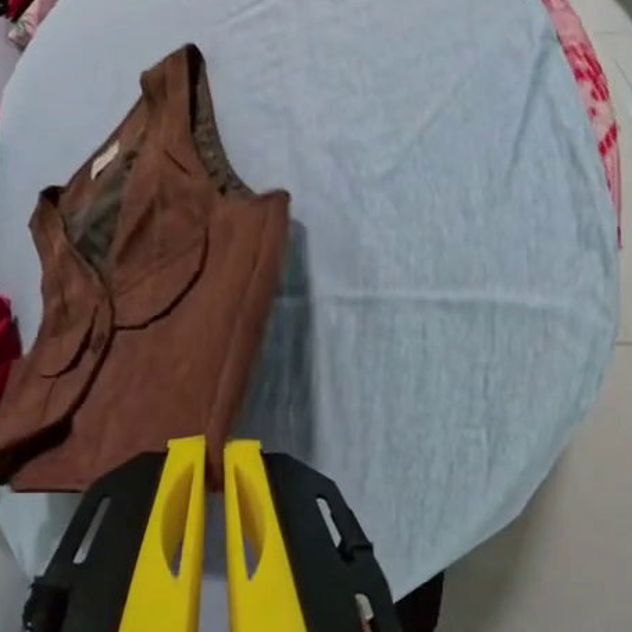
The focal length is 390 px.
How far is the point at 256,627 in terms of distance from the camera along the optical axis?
52mm

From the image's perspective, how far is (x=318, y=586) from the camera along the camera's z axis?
0.06 meters

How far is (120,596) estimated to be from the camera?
52 millimetres

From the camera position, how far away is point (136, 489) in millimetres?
82

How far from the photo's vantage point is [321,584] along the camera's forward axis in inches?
2.53

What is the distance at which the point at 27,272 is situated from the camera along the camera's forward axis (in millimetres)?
479

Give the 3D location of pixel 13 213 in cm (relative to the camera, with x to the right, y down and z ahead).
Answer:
(-47.8, -21.6, 53.5)

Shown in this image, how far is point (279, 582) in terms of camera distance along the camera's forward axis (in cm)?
6.3

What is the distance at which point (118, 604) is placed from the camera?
5.0cm

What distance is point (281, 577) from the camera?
0.211 ft
